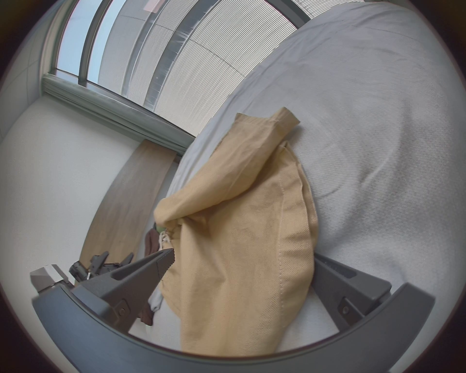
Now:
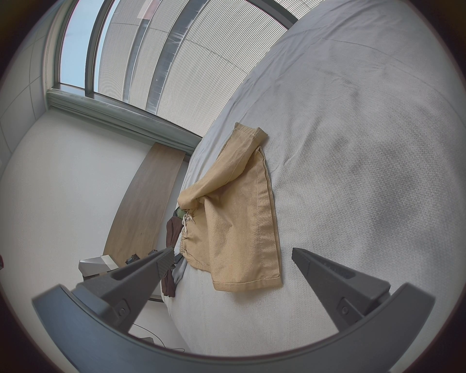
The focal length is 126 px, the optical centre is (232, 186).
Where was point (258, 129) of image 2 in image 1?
[284, 110]
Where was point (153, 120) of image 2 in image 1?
[145, 114]
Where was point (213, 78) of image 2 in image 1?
[213, 73]
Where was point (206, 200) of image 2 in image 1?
[184, 225]
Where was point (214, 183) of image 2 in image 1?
[198, 200]
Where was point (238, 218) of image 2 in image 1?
[238, 274]
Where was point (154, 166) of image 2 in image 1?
[140, 166]
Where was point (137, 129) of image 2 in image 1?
[126, 123]
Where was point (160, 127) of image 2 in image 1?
[151, 122]
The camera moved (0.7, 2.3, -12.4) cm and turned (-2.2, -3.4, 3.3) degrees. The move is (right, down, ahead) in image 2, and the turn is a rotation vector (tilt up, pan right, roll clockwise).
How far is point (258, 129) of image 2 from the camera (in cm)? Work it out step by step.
In image 1: (284, 110)
Lens distortion: too large to triangulate
Depth ≈ 23.9 cm
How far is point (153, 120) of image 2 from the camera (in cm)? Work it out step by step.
In image 1: (145, 114)
Lens distortion: too large to triangulate
Depth ≈ 107.0 cm
